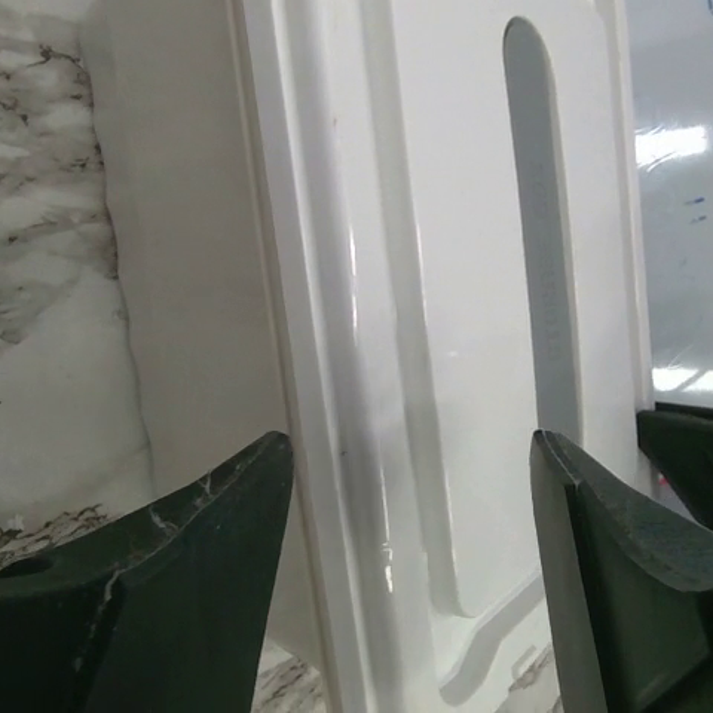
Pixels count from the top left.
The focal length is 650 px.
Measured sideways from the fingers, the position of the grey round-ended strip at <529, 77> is 4 cm right.
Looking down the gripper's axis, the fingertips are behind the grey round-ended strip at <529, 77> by 14 cm.
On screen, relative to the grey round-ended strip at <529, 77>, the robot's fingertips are lower.
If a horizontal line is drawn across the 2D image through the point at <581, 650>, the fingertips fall above it.
